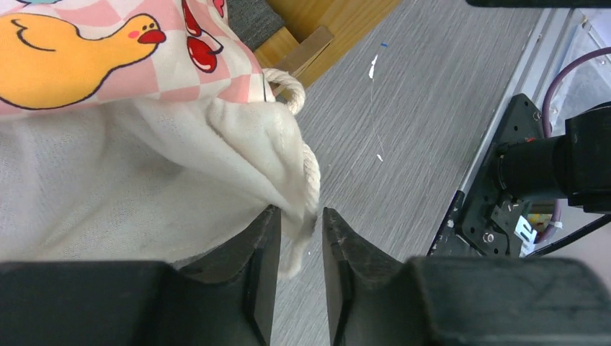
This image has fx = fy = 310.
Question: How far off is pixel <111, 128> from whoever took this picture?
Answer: approximately 112 millimeters

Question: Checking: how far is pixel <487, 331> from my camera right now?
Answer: approximately 30 millimeters

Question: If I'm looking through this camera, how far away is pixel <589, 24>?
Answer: approximately 465 millimeters

